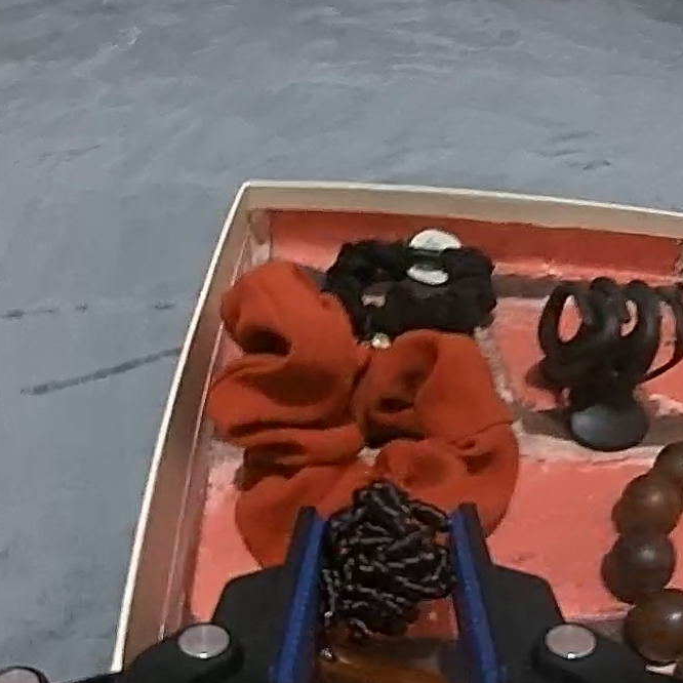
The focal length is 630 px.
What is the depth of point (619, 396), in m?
0.203
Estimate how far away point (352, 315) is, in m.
0.226
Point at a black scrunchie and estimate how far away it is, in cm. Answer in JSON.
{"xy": [367, 265], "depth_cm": 24.2}
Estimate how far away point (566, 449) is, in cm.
19.9
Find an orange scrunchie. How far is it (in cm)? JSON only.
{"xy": [305, 399], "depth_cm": 14.8}
